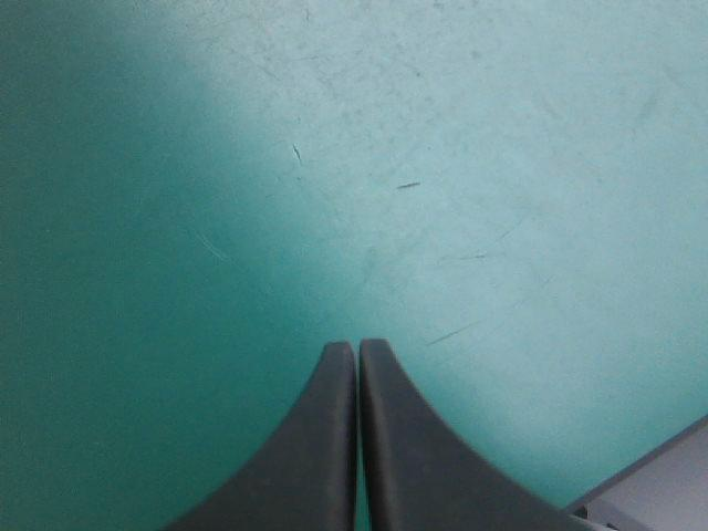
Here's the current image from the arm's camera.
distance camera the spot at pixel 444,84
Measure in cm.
22.8 cm

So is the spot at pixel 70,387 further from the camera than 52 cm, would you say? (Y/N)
N

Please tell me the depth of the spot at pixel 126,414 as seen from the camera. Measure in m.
0.214 m

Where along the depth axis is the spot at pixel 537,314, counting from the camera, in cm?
19.9 cm

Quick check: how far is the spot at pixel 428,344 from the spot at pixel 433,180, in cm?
6.4 cm

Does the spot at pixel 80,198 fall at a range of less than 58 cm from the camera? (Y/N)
Y

